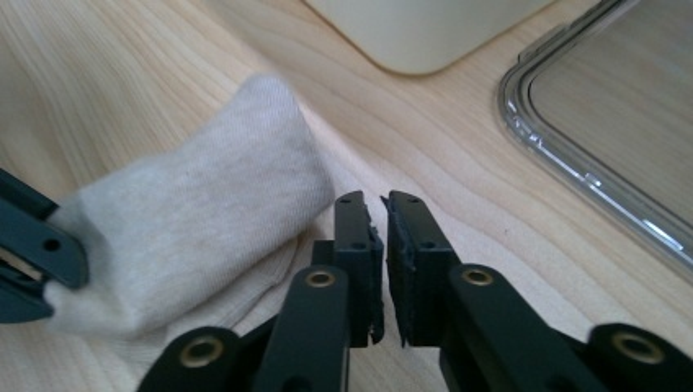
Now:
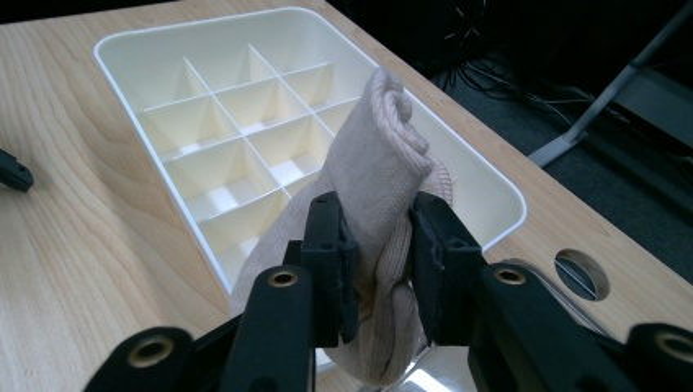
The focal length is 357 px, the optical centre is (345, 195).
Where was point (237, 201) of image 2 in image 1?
out of view
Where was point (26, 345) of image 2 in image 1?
[70, 53]
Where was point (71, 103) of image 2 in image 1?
out of view
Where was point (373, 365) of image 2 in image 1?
moved
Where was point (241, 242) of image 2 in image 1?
out of view
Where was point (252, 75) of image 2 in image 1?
out of view
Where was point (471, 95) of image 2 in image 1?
out of view
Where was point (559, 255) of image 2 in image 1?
out of view
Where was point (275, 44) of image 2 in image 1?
out of view
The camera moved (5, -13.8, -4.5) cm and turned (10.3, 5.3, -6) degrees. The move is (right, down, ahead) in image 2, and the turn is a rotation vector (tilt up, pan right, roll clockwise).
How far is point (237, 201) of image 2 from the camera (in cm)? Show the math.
Match in image 1: out of view, so can't triangulate
Depth by eye: about 29.1 cm
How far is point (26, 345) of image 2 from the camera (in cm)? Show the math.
Match in image 1: (70, 53)
Lens distortion: small
Corrected for the turn = (70, 53) rotated by (-10.3, -5.3, 6) degrees = (47, 86)
Shift in y = 86 - 345 = -259 px
Pixels from centre = 86 - 195 = -109 px
Depth = (focal length * move down - pixels from centre * move ahead) / shift = (357 * (-13.8) - (-109) * (-4.5)) / (-259) = (-4926.6 - 490.5) / (-259) = -5417.1 / (-259) = 20.9 cm
